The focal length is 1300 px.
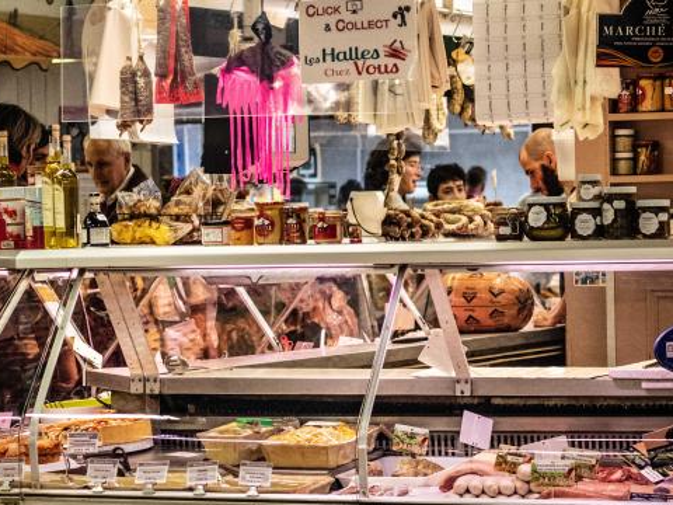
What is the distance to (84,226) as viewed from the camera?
4.91m

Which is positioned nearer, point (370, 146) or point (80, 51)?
point (80, 51)

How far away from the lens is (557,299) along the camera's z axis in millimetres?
9117

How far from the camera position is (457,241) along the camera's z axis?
4.56 meters

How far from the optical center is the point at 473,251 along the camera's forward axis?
4.28 meters

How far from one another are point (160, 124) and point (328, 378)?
1619 mm

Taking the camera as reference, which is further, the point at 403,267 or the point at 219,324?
the point at 219,324

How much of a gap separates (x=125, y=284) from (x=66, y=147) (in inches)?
22.7

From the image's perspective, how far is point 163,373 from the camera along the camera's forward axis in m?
5.03

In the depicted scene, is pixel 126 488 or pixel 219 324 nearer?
pixel 126 488

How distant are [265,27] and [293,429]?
186 centimetres

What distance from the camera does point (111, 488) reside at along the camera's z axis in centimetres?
429

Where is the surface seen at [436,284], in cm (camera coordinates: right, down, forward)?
(35, 11, 453)

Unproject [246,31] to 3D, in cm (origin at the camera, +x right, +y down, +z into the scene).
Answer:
(-39, -94, 553)

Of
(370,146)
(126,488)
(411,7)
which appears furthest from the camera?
(370,146)

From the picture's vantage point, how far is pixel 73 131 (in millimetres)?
12386

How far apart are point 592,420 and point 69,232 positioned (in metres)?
2.03

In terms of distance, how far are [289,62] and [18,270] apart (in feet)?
4.85

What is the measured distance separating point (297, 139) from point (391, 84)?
5.64 feet

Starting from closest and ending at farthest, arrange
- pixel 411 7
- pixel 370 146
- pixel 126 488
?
pixel 126 488, pixel 411 7, pixel 370 146

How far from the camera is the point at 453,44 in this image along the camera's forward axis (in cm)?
786

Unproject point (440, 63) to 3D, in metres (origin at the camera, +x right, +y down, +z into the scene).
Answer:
(0.46, -0.83, 5.76)

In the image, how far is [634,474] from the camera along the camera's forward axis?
4004 millimetres
